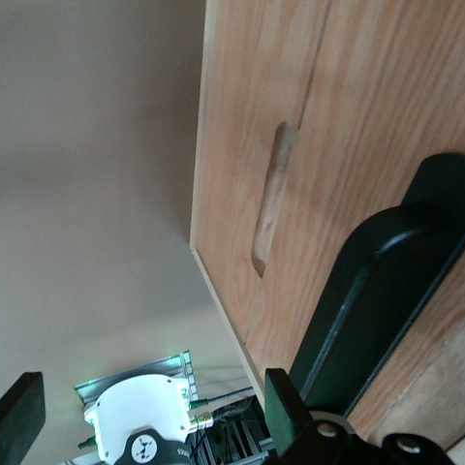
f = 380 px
Q: Distance of the recessed slot grip at (275, 194) from the gripper fingertips?
A: 0.145 m
Q: In this image, how far are the gripper's fingertips from the top drawer at (418, 86)?
A: 0.151 m
